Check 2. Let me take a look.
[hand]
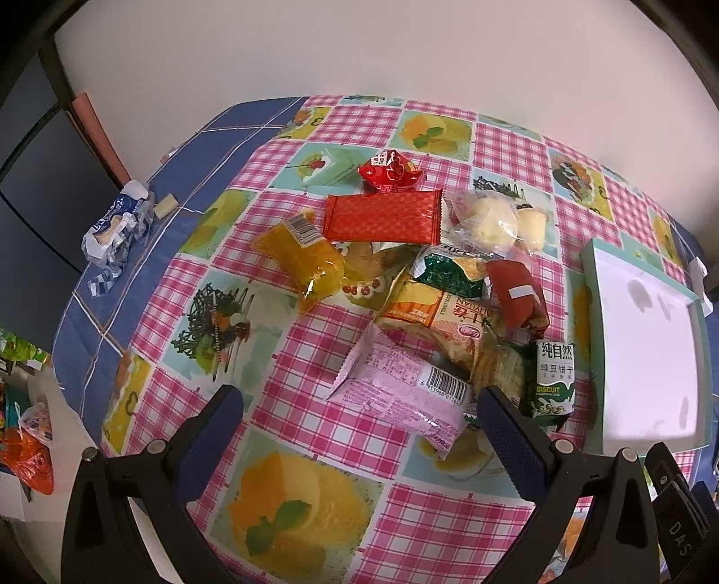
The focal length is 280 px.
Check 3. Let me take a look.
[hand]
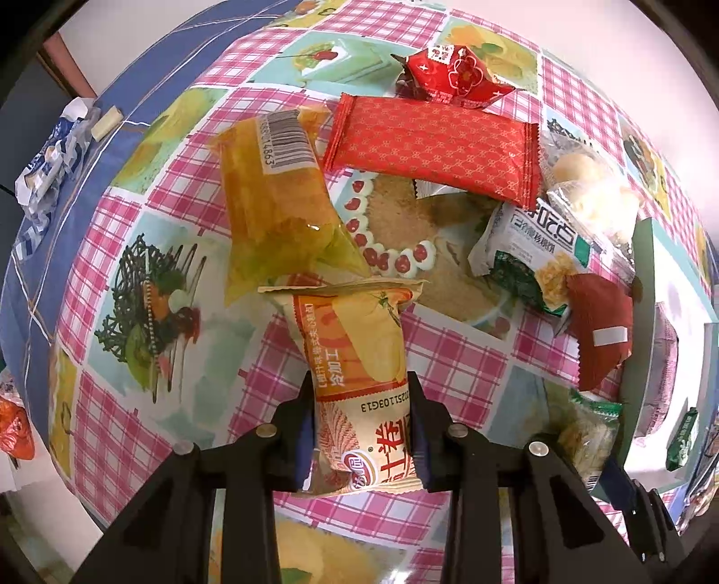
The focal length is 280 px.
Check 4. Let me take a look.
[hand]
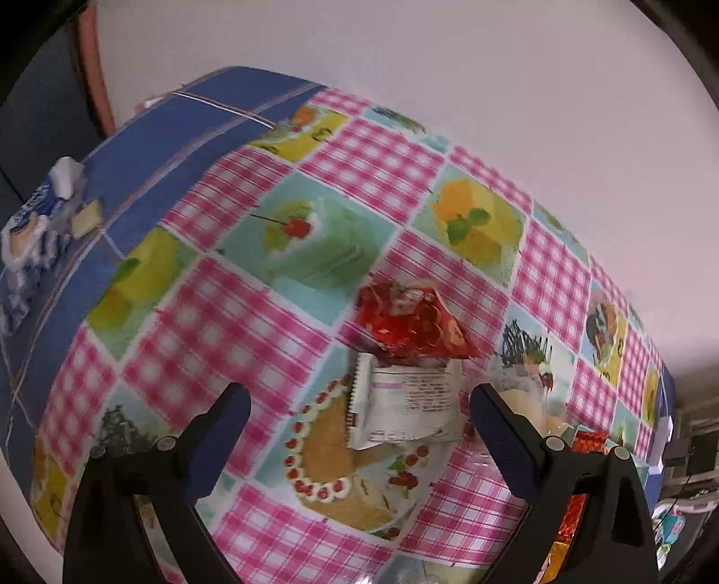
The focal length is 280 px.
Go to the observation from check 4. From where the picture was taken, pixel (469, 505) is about 171 millimeters away.
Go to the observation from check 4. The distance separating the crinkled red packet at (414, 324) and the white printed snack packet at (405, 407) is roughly 56 millimeters.
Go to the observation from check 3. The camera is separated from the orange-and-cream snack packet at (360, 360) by 88 millimeters.
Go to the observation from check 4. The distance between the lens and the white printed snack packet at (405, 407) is 174 millimeters.
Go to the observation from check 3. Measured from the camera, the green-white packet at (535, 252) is 115 millimeters away.
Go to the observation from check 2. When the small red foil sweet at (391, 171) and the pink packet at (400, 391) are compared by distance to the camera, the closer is the pink packet.
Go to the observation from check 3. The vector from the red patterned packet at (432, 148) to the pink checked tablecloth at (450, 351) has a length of 105 millimeters.
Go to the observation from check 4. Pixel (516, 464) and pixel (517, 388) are 130 millimeters apart.
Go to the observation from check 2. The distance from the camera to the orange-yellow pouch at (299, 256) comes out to 217 millimeters.
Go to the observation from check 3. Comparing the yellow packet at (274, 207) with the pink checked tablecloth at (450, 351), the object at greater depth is the pink checked tablecloth.
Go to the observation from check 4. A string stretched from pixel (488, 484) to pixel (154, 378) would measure 279 millimeters.
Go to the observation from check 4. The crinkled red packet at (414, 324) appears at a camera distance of 174 millimeters.
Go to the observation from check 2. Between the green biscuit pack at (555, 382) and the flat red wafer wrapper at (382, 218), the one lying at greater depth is the flat red wafer wrapper.
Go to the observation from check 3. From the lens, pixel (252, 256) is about 106 millimeters away.
